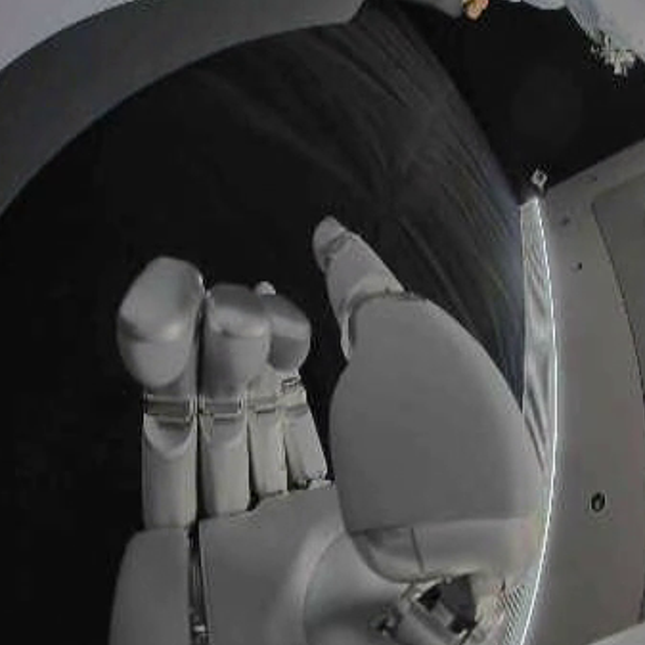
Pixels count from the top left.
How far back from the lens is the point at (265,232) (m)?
0.63 metres
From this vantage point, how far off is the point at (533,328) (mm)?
1660 millimetres
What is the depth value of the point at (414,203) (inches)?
41 inches
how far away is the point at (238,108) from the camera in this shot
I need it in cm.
64 centimetres
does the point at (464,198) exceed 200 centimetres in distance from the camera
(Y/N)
N
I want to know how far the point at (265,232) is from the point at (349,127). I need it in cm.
57 centimetres
